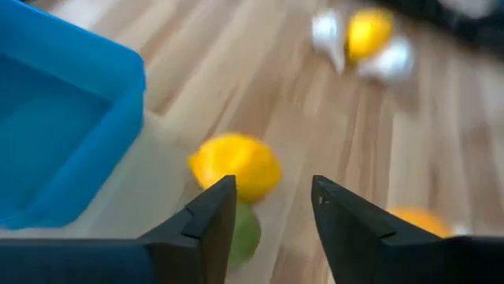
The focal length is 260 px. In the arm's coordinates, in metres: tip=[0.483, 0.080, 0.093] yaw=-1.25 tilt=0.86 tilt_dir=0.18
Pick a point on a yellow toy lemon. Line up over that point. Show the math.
Yellow toy lemon: at (233, 154)
Going straight down, the gripper lands at: (254, 219)
Error right in the image ≈ -0.016 m
Error up in the image ≈ 0.041 m
Image right, in the arm's axes = (cos(yaw), sin(yaw)) = (cos(-1.25), sin(-1.25)) = (0.315, -0.949)
Image up, in the arm's axes = (-sin(yaw), cos(yaw)) = (0.949, 0.315)
Move = error right × image right + error up × image up = -0.016 × (0.315, -0.949) + 0.041 × (0.949, 0.315) = (0.034, 0.028) m
Goal = tip + move = (0.483, 0.080) + (0.034, 0.028) = (0.517, 0.108) m
Distance to move = √(0.034² + 0.028²) = 0.044 m
Lined up to begin with (within 0.02 m)? 0.044 ≥ 0.02, so no
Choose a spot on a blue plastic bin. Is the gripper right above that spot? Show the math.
Blue plastic bin: at (72, 76)
Going straight down, the gripper lands at: (254, 219)
Error right in the image ≈ -0.154 m
Error up in the image ≈ 0.119 m
Image right, in the arm's axes = (cos(yaw), sin(yaw)) = (cos(-1.25), sin(-1.25)) = (0.315, -0.949)
Image up, in the arm's axes = (-sin(yaw), cos(yaw)) = (0.949, 0.315)
Move = error right × image right + error up × image up = -0.154 × (0.315, -0.949) + 0.119 × (0.949, 0.315) = (0.064, 0.184) m
Goal = tip + move = (0.483, 0.080) + (0.064, 0.184) = (0.547, 0.264) m
Distance to move = √(0.064² + 0.184²) = 0.195 m
Lined up (within 0.02 m)? 0.195 ≥ 0.02, so no
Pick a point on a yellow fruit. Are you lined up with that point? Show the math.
Yellow fruit: at (372, 23)
Going straight down, the gripper lands at: (254, 219)
Error right in the image ≈ 0.135 m
Error up in the image ≈ 0.223 m
Image right, in the arm's axes = (cos(yaw), sin(yaw)) = (cos(-1.25), sin(-1.25)) = (0.315, -0.949)
Image up, in the arm's axes = (-sin(yaw), cos(yaw)) = (0.949, 0.315)
Move = error right × image right + error up × image up = 0.135 × (0.315, -0.949) + 0.223 × (0.949, 0.315) = (0.254, -0.058) m
Goal = tip + move = (0.483, 0.080) + (0.254, -0.058) = (0.737, 0.022) m
Distance to move = √(0.254² + (-0.058)²) = 0.261 m
Lined up (within 0.02 m)? 0.261 ≥ 0.02, so no
